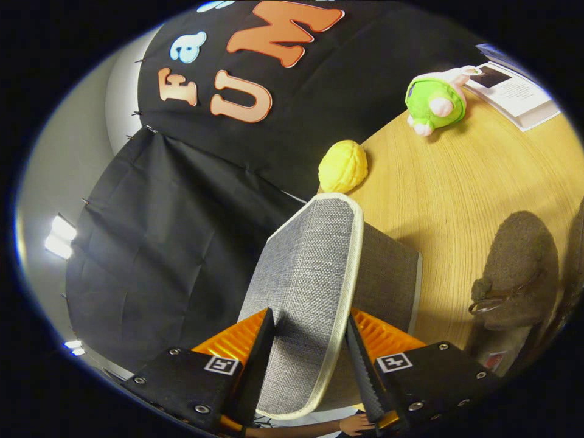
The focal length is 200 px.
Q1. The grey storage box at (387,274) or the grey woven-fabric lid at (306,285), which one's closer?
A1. the grey woven-fabric lid

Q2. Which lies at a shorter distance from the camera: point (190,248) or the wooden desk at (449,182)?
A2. the wooden desk at (449,182)

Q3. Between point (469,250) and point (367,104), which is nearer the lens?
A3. point (469,250)

